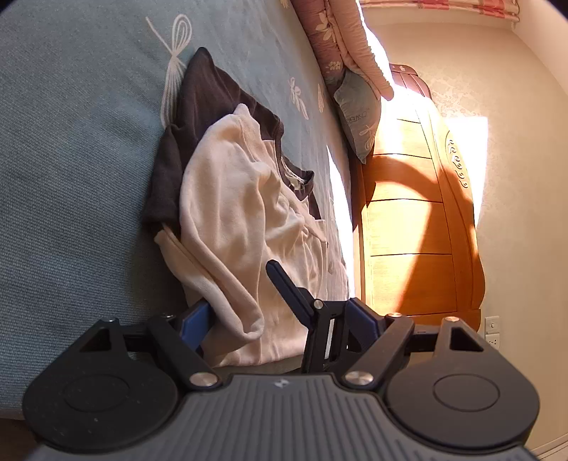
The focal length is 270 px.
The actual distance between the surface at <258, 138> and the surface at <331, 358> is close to 23 centimetres.
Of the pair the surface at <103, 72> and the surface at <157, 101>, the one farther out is the surface at <157, 101>.
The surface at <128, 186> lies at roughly 14 centimetres from the camera.
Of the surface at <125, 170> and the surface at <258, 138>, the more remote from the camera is the surface at <258, 138>.
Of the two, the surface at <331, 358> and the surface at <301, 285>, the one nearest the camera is the surface at <331, 358>.
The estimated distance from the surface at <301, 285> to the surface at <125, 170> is 29 centimetres.
